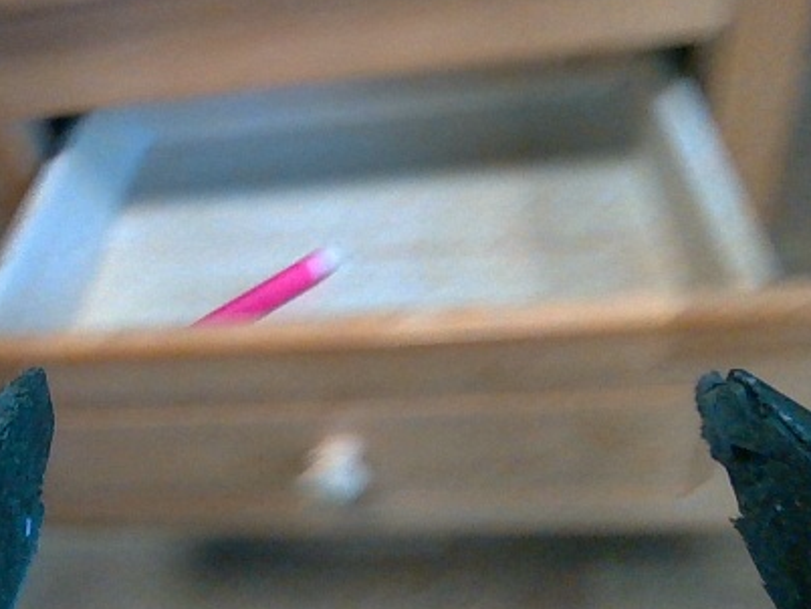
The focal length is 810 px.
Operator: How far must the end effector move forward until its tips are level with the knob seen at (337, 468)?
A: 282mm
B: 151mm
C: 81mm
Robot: B
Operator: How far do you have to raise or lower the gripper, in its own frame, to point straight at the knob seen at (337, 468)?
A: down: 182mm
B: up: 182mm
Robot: A
